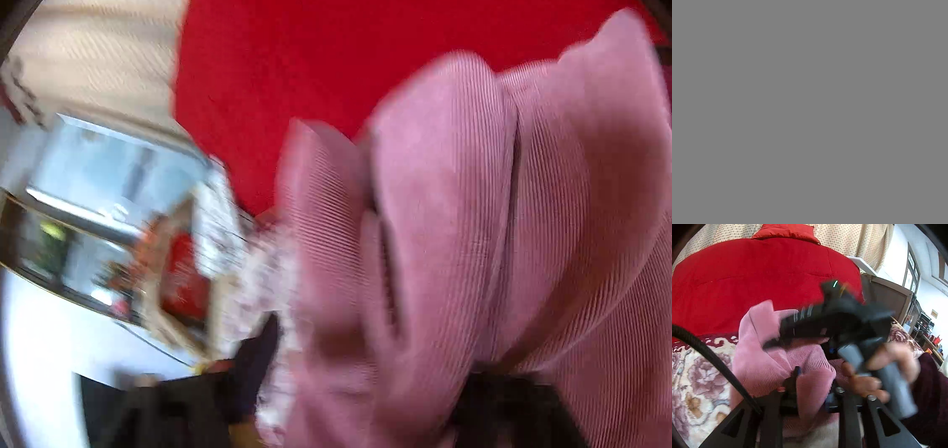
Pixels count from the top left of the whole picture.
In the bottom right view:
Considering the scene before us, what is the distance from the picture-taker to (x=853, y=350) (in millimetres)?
122

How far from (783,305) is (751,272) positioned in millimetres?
234

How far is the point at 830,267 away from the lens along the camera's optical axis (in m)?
0.508

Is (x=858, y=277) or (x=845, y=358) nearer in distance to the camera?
(x=845, y=358)

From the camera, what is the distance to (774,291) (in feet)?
1.336

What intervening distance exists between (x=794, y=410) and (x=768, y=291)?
45.8 centimetres

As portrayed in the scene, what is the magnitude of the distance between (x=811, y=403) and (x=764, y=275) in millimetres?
511

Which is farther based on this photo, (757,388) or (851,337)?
(851,337)

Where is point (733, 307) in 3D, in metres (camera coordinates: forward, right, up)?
(0.339, -0.314, 0.146)

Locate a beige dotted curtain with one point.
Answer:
(844, 239)

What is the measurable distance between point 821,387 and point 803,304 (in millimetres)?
435

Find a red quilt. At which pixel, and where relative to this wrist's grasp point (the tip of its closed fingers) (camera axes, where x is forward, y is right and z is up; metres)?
[749, 281], offset (0.225, -0.265, 0.308)

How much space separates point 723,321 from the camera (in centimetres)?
32.1

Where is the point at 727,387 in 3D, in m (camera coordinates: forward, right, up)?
(0.167, -0.182, -0.098)

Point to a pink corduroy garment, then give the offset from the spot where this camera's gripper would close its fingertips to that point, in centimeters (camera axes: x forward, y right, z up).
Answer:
[768, 358], offset (-1.1, -4.8, 1.6)

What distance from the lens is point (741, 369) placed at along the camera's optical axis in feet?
0.313

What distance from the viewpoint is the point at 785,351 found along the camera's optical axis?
140 mm

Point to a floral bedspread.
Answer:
[694,379]

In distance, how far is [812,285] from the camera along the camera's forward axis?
0.472 metres

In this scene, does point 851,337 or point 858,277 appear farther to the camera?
point 858,277

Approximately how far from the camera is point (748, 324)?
0.125 m
